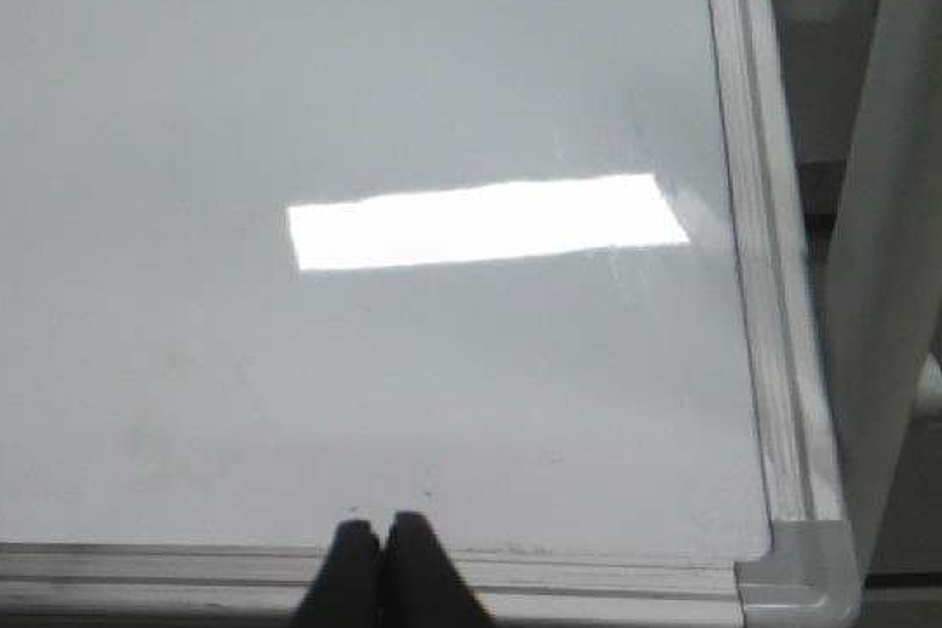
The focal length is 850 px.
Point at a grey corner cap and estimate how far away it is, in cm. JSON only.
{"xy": [800, 592], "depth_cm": 23.4}
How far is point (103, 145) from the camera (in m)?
0.299
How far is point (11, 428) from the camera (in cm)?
26.9
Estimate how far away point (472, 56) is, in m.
0.302
